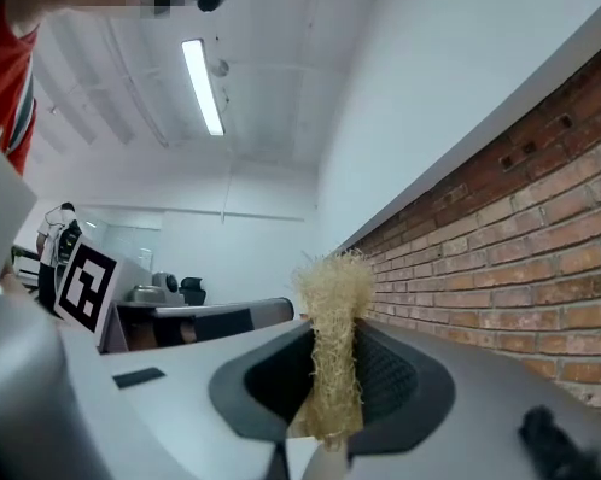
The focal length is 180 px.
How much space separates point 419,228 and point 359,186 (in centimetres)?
51.3

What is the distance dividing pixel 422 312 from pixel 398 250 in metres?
0.339

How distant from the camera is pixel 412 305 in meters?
0.694

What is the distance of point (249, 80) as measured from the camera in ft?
5.722

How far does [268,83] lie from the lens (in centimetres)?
178.9

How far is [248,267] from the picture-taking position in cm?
261.2

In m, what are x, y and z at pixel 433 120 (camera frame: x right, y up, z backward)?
(0.403, 0.379, -0.405)

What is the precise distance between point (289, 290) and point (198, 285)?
1.219 m

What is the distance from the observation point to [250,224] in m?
2.783

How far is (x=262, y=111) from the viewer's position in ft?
7.223

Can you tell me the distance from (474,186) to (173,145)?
4222mm

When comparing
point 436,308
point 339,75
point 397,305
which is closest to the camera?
point 436,308

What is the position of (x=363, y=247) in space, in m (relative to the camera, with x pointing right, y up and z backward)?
(0.473, -0.063, -1.311)

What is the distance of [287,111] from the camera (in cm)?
216.4

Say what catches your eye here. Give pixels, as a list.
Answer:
- scrubber (334, 339)

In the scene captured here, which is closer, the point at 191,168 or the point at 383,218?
the point at 383,218

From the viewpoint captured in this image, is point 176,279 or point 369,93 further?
point 176,279

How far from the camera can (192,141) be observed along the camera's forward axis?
2934 mm
